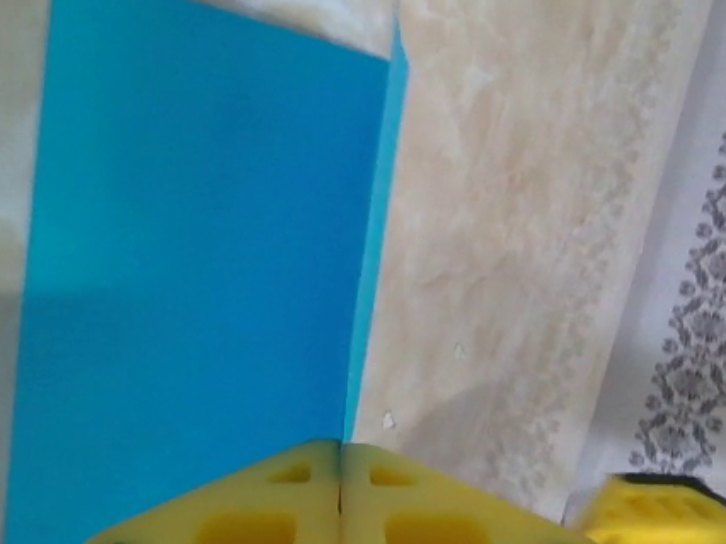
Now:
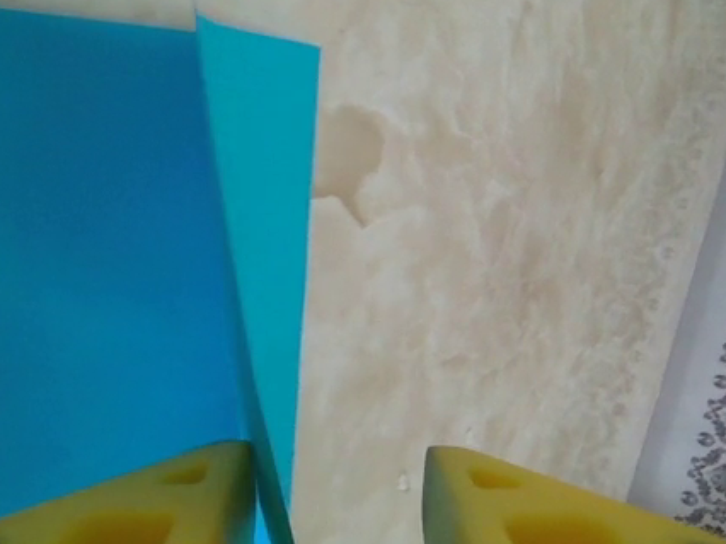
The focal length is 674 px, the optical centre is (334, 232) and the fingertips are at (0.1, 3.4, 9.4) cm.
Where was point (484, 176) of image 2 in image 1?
[462, 64]
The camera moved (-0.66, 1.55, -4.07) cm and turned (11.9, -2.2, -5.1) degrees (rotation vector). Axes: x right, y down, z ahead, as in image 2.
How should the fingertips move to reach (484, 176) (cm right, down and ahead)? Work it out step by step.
In image 1: (462, 64)
Lens distortion: small
With the camera's turn undone = (462, 64) rotated by (-11.9, 2.2, 5.1) degrees = (493, 219)
Disparity in y = 219 - 176 = 43 px
Pixels from centre = 219 - 232 = -13 px
Depth = (focal length · move down - pixels from centre · move ahead) / disparity = (674 · 1.55 - (-13) · (-4.07)) / 43 = (1044.7 - 52.91) / 43 = 991.79 / 43 = 23.1 cm
Right of the camera = (x - centre x) · depth / focal length = (484 - 334) · 23.1 / 674 = 5.1 cm
Down from the camera = (y - centre y) · depth / focal length = (176 - 232) · 23.1 / 674 = -1.9 cm
From the fingertips = (right, down, depth) - fingertips = (5.1, -1.9, 23.1) - (0.1, 3.4, 9.4) = (5.0, -5.3, 13.7) cm
Between the fingers? no
